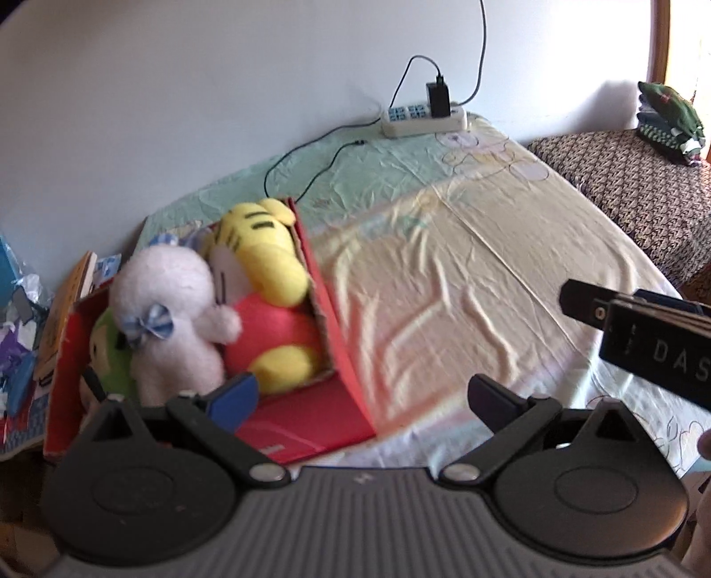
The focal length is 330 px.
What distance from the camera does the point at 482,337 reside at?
31.3 centimetres

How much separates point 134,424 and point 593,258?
445mm

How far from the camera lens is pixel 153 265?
179mm

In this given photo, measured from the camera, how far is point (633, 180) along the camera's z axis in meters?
0.61

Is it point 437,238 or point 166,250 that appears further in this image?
point 437,238

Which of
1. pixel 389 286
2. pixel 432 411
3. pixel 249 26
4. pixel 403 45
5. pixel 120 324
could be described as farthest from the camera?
pixel 403 45

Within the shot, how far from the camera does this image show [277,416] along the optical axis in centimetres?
19.2

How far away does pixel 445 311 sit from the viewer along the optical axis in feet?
1.12

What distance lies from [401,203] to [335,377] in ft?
1.12

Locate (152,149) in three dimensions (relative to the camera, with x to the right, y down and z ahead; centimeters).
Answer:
(-45.4, -31.2, 54.5)

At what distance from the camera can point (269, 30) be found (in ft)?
1.51

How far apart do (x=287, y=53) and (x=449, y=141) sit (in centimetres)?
36.7

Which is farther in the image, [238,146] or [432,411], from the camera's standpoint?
[238,146]

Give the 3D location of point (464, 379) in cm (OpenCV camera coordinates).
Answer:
(9.0, 7.7, 29.0)

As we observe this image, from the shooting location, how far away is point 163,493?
4.6cm

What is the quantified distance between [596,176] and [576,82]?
0.36 meters

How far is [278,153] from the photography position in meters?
0.66

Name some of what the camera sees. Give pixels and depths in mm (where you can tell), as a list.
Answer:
- white plush (171,311): 184 mm
- cable (315,177)
- power strip (425,118): 573 mm
- yellow tiger plush (262,262): 211 mm
- red box (338,356)
- green plush (111,356): 199 mm
